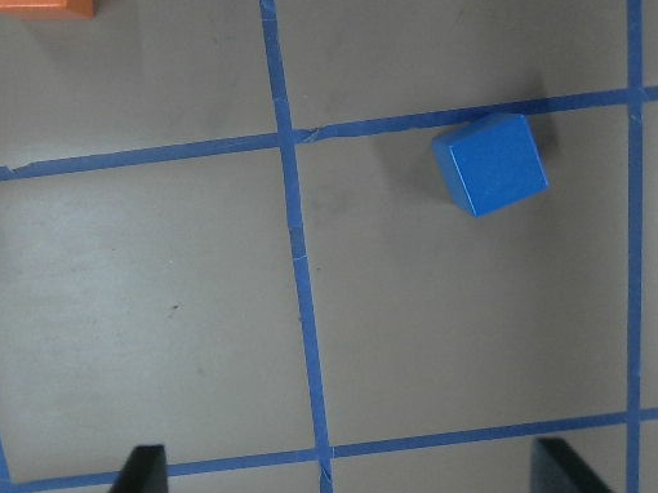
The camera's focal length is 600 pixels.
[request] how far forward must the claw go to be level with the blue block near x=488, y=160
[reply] 8.4 in
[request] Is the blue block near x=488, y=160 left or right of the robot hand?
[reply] right
